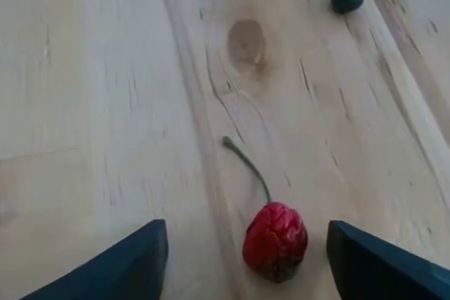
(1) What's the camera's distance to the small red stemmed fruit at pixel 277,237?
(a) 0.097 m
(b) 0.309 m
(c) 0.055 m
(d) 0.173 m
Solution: a
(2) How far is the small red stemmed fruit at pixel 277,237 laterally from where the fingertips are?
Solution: right 0.007 m
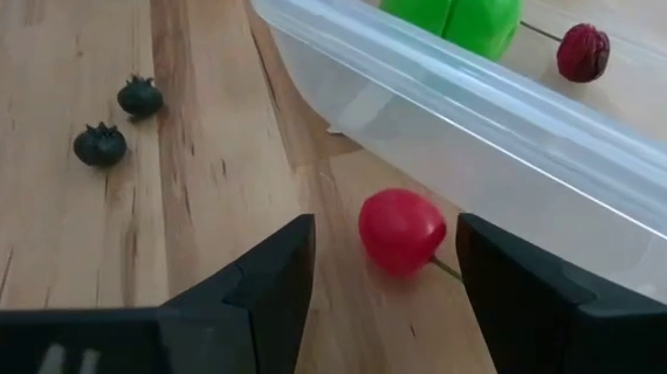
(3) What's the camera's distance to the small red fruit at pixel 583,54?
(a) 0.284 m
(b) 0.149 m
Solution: b
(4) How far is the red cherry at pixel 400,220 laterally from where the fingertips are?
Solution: right 0.004 m
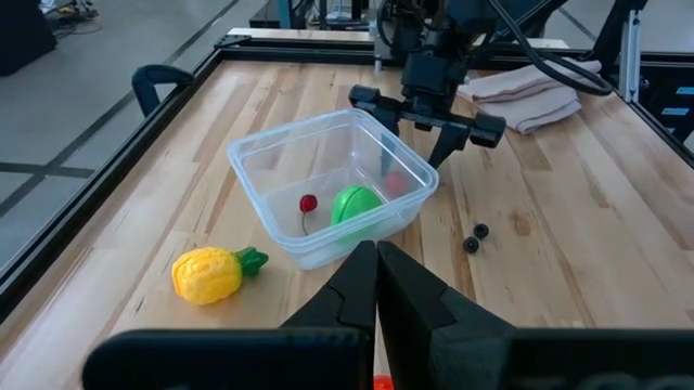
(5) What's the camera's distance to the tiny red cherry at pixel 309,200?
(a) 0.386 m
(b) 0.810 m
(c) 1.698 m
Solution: a
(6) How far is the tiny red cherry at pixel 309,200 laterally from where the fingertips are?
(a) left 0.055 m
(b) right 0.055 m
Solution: a
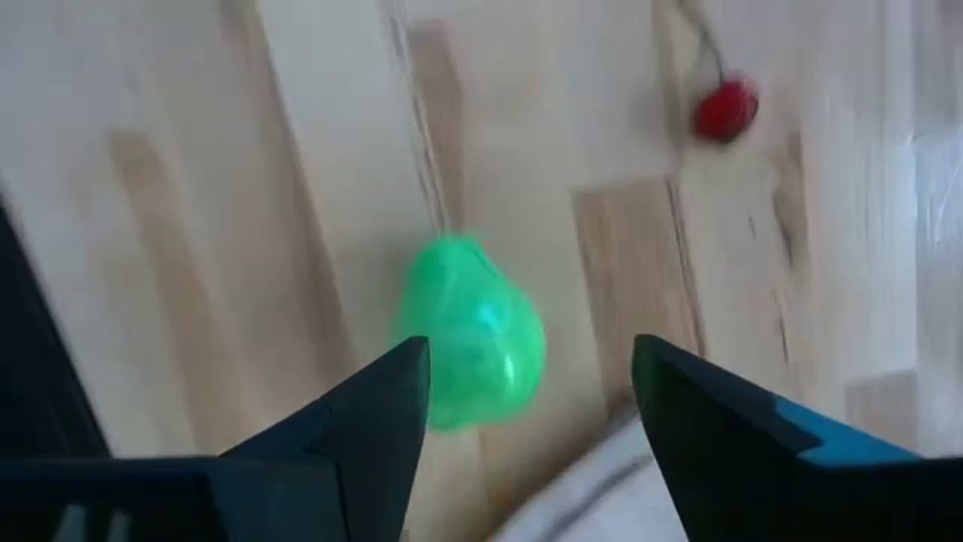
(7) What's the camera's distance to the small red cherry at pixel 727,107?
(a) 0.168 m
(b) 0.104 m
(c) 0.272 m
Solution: a
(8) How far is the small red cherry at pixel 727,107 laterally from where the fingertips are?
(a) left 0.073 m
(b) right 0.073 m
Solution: b
